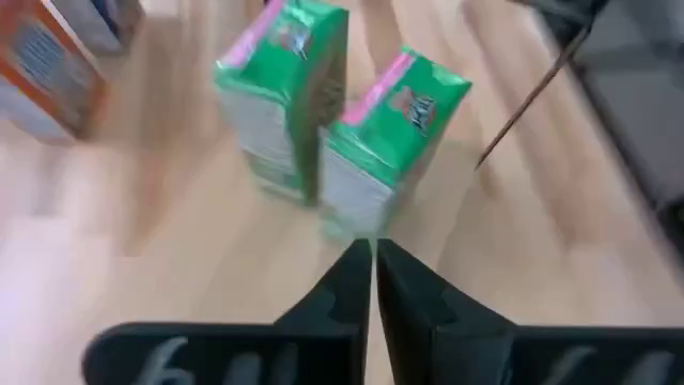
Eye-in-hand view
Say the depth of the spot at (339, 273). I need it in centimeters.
around 7.9 centimeters
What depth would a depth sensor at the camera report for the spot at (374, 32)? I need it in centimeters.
around 41.8 centimeters
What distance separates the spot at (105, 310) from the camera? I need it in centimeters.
around 27.1 centimeters
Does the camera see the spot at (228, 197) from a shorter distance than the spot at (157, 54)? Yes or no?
yes
